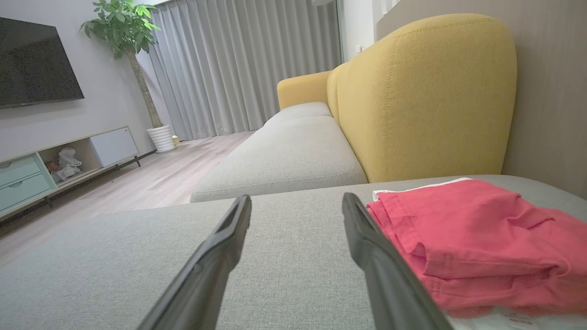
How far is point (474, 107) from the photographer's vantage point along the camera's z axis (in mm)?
476

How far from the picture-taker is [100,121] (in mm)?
2576

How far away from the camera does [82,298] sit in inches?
11.00

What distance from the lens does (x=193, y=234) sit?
1.215ft

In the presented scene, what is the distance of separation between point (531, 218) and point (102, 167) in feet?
9.768

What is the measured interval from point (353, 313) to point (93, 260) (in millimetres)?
410

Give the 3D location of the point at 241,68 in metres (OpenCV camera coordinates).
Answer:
(-0.826, -1.810, 3.535)

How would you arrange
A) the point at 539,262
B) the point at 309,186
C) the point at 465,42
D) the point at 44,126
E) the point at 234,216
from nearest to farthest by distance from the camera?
the point at 234,216
the point at 539,262
the point at 465,42
the point at 309,186
the point at 44,126

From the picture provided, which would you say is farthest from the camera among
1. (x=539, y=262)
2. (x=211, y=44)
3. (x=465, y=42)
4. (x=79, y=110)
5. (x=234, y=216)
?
(x=211, y=44)

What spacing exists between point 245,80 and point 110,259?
373.3 centimetres

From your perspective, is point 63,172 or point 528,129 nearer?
point 528,129

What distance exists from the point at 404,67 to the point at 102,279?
65.2 cm

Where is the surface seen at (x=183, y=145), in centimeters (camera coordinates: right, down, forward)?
(-182.1, -63.2, 370.3)

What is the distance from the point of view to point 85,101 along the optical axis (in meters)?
2.414

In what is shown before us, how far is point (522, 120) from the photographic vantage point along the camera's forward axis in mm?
477

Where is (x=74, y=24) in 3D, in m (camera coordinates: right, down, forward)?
(-2.404, -1.743, 2.317)

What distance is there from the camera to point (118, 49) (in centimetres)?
275.5

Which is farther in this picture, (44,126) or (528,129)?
(44,126)

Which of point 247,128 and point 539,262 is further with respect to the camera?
point 247,128

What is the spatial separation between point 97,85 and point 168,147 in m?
1.091

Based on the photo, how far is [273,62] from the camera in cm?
349.0

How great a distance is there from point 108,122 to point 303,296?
343.7 centimetres

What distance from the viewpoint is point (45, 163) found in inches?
76.54
